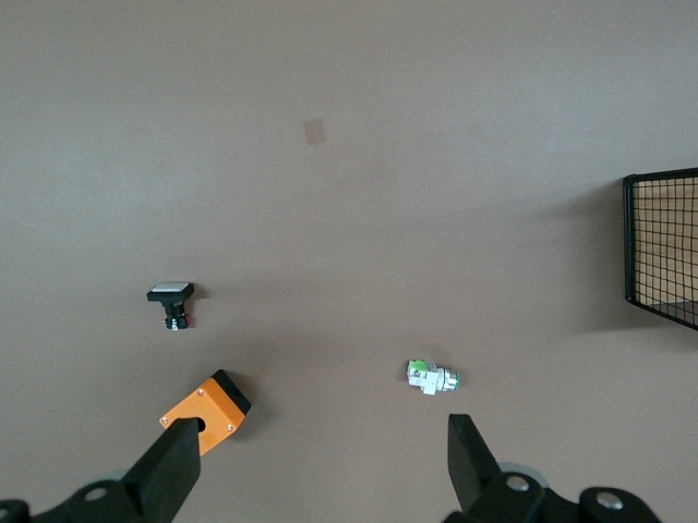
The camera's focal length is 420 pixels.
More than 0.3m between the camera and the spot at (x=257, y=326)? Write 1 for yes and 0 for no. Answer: 1
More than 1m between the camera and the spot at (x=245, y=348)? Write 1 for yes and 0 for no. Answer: 0
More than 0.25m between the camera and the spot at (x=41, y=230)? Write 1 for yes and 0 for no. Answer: 1
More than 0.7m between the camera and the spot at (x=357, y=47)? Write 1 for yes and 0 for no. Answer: 0
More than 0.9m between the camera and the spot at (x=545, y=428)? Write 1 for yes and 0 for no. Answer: 0
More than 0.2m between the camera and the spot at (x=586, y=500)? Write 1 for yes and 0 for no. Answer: 0
